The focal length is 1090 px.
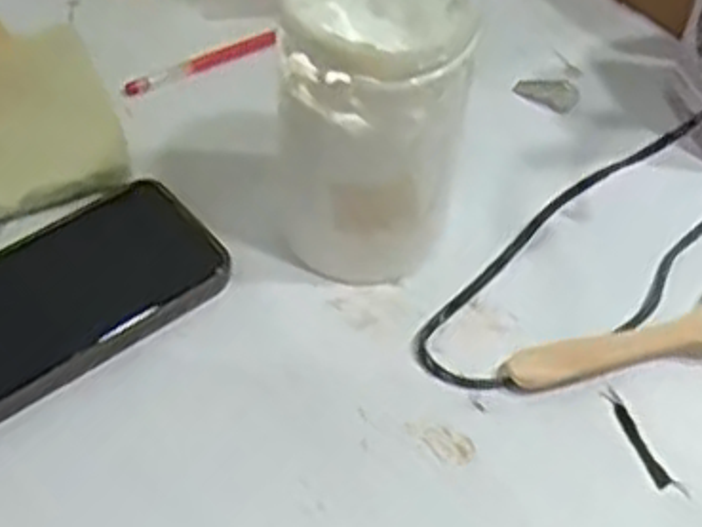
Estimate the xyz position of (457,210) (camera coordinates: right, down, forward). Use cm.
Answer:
(5.2, -2.6, 54.4)

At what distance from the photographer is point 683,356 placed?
501mm

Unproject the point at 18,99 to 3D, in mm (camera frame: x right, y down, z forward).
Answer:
(-173, -85, 556)

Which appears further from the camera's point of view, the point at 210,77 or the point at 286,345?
the point at 210,77

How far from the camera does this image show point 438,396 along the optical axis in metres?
0.479

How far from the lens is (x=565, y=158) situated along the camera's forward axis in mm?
580

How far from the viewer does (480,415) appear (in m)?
0.476

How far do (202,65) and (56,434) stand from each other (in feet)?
0.786

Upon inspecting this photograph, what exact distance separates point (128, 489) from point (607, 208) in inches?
10.46

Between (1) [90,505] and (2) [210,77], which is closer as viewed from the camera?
(1) [90,505]

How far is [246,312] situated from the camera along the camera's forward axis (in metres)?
0.503

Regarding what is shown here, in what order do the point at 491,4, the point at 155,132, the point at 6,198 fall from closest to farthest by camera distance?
the point at 6,198 → the point at 155,132 → the point at 491,4

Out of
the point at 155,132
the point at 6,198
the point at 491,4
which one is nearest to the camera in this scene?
the point at 6,198

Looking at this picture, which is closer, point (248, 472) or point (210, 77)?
point (248, 472)

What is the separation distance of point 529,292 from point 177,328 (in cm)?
16.5

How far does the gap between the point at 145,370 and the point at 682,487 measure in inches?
9.14

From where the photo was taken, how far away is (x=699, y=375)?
49.6 cm

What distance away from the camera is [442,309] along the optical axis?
0.511 m

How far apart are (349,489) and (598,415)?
0.372 feet

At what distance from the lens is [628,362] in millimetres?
495

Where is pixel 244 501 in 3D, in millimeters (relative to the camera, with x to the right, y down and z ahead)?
(-44, 98, 454)

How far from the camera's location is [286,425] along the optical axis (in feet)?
1.520
